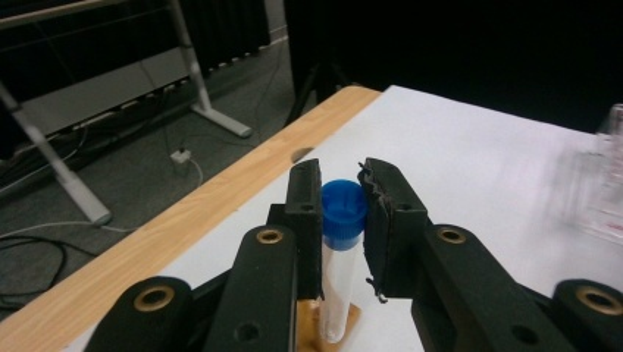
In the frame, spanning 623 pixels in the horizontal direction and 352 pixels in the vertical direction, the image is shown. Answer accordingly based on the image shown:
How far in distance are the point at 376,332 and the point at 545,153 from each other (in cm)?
35.3

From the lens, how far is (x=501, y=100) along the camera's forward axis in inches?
37.82

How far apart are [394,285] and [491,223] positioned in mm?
326

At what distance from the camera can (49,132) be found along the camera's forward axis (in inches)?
52.27

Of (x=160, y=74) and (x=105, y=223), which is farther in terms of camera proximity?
(x=160, y=74)

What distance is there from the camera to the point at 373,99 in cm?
61.9

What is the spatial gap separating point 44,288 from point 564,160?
1.44 metres

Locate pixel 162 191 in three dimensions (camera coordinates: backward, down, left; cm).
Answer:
(-137.6, 6.4, 64.5)

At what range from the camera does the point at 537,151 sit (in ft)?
1.44

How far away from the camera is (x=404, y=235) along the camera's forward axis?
0.244 ft

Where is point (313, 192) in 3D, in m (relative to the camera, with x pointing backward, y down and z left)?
(-0.082, 0.004, -0.001)

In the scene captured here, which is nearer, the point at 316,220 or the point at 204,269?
the point at 316,220

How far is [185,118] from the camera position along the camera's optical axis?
72.74 inches

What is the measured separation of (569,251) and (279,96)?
1.78 meters

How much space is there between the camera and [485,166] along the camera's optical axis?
42.3cm

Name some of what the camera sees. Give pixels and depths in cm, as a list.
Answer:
- blue-capped tube (343, 242): 9.3 cm

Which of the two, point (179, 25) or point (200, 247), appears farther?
point (179, 25)

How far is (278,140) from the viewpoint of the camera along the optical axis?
1.754ft
